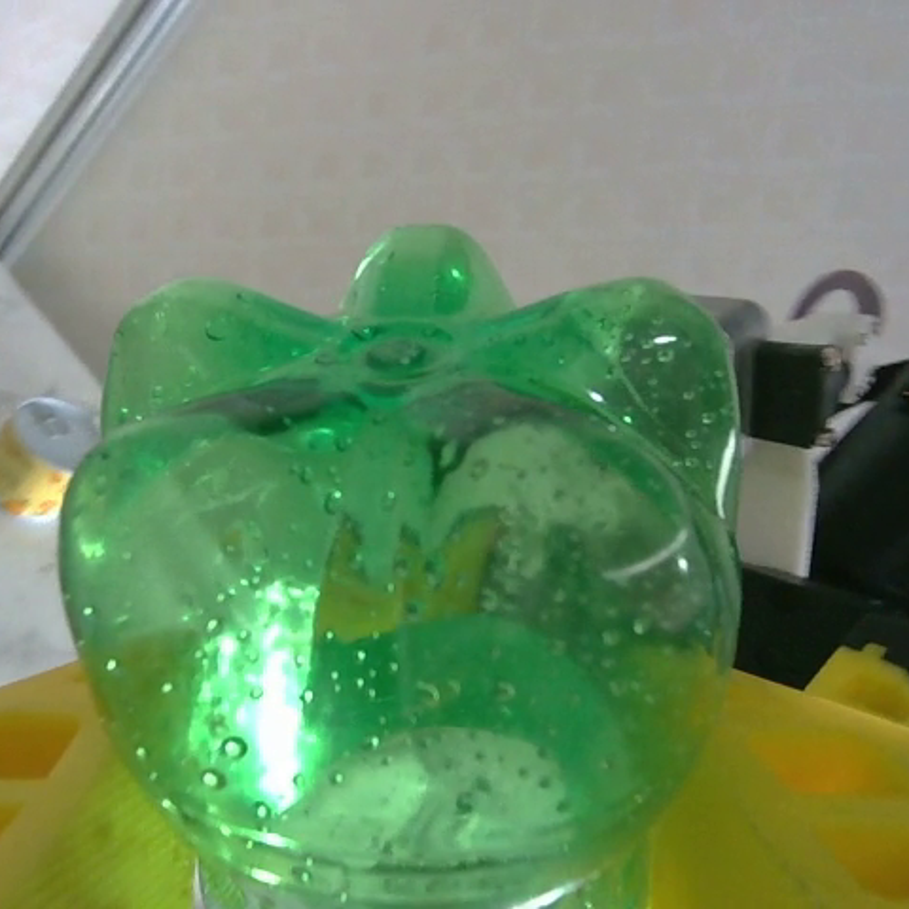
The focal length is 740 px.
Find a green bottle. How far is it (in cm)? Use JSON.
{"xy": [400, 572], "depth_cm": 5.7}
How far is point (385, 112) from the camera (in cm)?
66.5
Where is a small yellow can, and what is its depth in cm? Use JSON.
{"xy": [25, 468], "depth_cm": 53.4}
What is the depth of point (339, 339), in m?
0.080
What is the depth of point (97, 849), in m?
0.066
